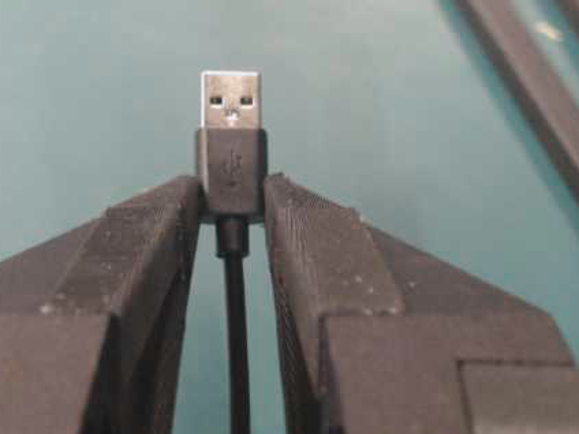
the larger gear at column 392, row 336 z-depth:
No larger gear in view
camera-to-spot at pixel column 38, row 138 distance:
7.5 inches
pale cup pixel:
Not found
